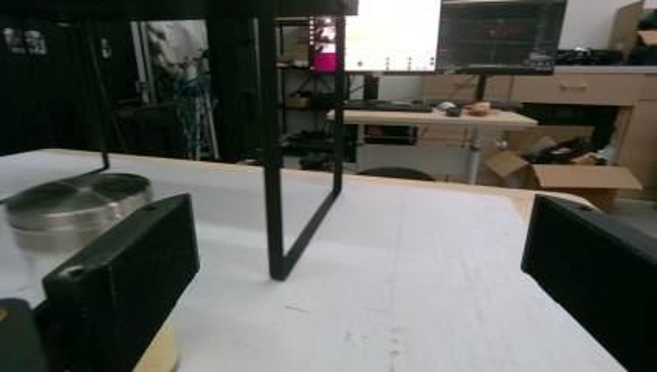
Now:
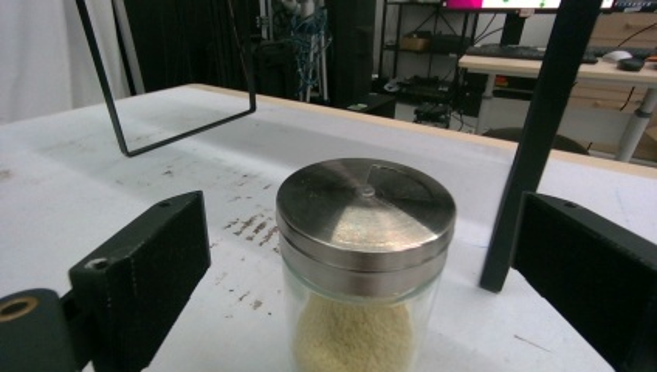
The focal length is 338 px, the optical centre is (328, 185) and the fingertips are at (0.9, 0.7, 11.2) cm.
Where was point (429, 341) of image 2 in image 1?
[215, 323]
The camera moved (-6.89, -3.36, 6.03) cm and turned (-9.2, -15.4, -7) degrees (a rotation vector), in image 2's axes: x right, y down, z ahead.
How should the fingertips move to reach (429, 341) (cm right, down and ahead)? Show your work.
In image 1: (215, 323)
Lens distortion: small
With the camera's turn undone = (215, 323) rotated by (9.2, 15.4, 7) degrees = (302, 250)
Disparity in x = 302 - 429 = -127 px
Pixels from centre = 302 - 328 = -26 px
Depth = (focal length * move right - pixels from centre * move ahead) / disparity = (338 * (-6.89) - (-26) * 6.03) / (-127) = (-2328.82 - (-156.78)) / (-127) = -2172.04 / (-127) = 17.1 cm
Right of the camera = (x - centre x) * depth / focal length = (429 - 328) * 17.1 / 338 = 5.1 cm
Down from the camera = (y - centre y) * depth / focal length = (341 - 185) * 17.1 / 338 = 7.9 cm
From the fingertips = (right, down, depth) - fingertips = (5.1, 7.9, 17.1) - (0.9, 0.7, 11.2) = (4.2, 7.2, 5.9) cm
Between the fingers? no
